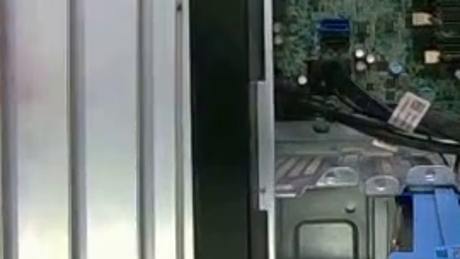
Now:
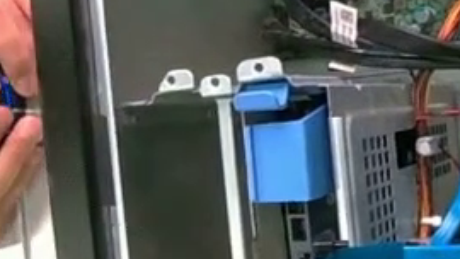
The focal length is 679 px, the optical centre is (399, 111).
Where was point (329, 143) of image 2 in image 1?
out of view
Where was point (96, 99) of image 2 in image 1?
[255, 193]
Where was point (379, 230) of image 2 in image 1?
out of view
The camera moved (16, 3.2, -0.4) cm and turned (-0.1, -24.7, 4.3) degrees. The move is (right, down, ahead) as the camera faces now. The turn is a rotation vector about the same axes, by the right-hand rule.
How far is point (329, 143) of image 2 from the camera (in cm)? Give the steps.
Same point in image 1: out of view, so can't triangulate
Depth by eye ≈ 22.9 cm
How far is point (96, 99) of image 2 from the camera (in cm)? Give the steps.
Same point in image 1: (255, 193)
Lens distortion: small
Corrected for the turn = (255, 193) rotated by (0.1, 24.7, -4.3) degrees = (559, 192)
Shift in x = 559 − 96 = 463 px
Pixels from centre = 559 − 399 = 160 px
Depth = (focal length × move right − pixels from centre × move ahead) ÷ shift = (679 × 16 − 160 × (-0.4)) ÷ 463 = (10864 − (-64)) ÷ 463 = 10928 ÷ 463 = 23.6 cm
